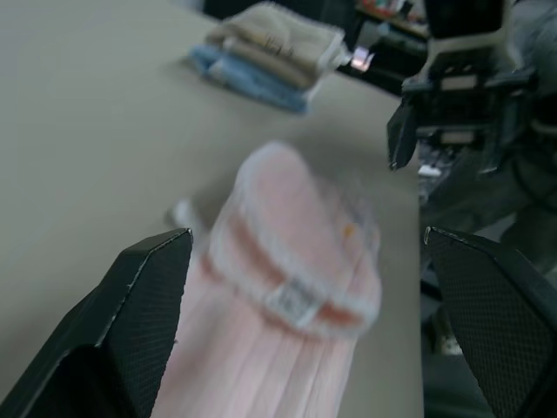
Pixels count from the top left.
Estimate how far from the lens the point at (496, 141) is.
About 0.194 m from the camera.
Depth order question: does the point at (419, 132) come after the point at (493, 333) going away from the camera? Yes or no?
Yes.
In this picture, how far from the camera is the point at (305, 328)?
It's 0.185 m away.
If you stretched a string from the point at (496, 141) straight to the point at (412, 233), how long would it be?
Roughly 0.127 m in a straight line.
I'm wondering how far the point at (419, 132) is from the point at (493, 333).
Approximately 0.194 m.
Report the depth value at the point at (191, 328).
It's roughly 0.168 m from the lens.
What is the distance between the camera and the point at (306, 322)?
About 0.185 m.
